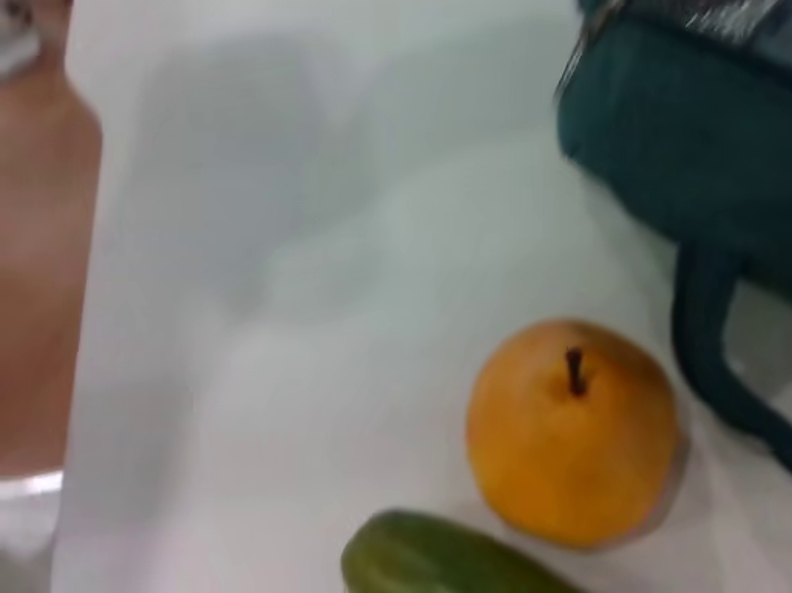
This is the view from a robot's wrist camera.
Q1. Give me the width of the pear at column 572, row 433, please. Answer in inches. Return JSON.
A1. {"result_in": 2.8}

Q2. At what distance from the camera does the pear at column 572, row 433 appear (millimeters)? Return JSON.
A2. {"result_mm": 284}

